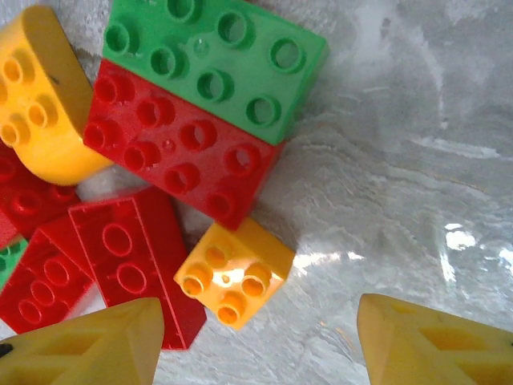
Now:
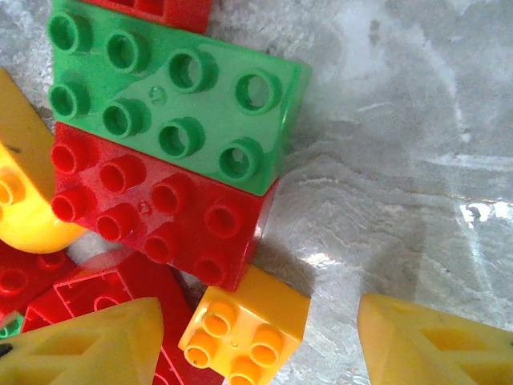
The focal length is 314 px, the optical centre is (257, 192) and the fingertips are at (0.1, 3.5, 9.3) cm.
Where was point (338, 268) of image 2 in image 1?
[324, 227]
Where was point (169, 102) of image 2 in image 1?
[211, 53]
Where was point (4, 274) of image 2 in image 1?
[21, 195]
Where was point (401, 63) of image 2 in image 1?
[402, 56]
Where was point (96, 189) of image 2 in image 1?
[127, 124]
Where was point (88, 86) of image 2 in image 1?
[141, 29]
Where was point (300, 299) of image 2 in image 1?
[287, 251]
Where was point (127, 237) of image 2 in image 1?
[147, 169]
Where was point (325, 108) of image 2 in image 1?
[335, 85]
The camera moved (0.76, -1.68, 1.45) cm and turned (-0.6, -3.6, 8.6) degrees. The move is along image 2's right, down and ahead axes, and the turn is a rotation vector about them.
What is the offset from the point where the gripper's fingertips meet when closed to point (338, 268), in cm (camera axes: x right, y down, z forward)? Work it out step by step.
Match in image 1: (324, 227)
Lens distortion: small
With the camera's turn undone = (324, 227) rotated by (0.6, 3.6, -8.6) degrees = (349, 212)
Shift in y = 212 - 268 = -56 px
Pixels from centre = 212 - 192 = 20 px
Depth = (focal length × move down - pixels from centre × move ahead) / shift = (314 × (-1.68) - 20 × 1.45) / (-56) = (-527.52 - 29) / (-56) = -556.52 / (-56) = 9.9 cm
Right of the camera = (x - centre x) × depth / focal length = (338 - 257) × 9.9 / 314 = 2.6 cm
Down from the camera = (y - centre y) × depth / focal length = (268 - 192) × 9.9 / 314 = 2.4 cm
From the fingertips = (right, down, depth) - fingertips = (2.6, 2.4, 9.9) - (0.1, 3.5, 9.3) = (2.5, -1.1, 0.6) cm
Would the fingertips close on that exact spot? maybe
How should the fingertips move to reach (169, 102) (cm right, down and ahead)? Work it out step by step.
Match in image 1: (211, 53)
Lens distortion: small
With the camera's turn undone = (211, 53) rotated by (0.6, 3.6, -8.6) degrees = (210, 57)
Shift in y = 57 - 102 = -45 px
Pixels from centre = 57 - 192 = -135 px
Depth = (focal length × move down - pixels from centre × move ahead) / shift = (314 × (-1.68) - (-135) × 1.45) / (-45) = (-527.52 - (-195.75)) / (-45) = -331.77 / (-45) = 7.4 cm
Right of the camera = (x - centre x) × depth / focal length = (169 - 257) × 7.4 / 314 = -2.1 cm
Down from the camera = (y - centre y) × depth / focal length = (102 - 192) × 7.4 / 314 = -2.1 cm
From the fingertips = (right, down, depth) - fingertips = (-2.1, -2.1, 7.4) - (0.1, 3.5, 9.3) = (-2.2, -5.6, -1.9) cm
Would the fingertips close on that exact spot? no
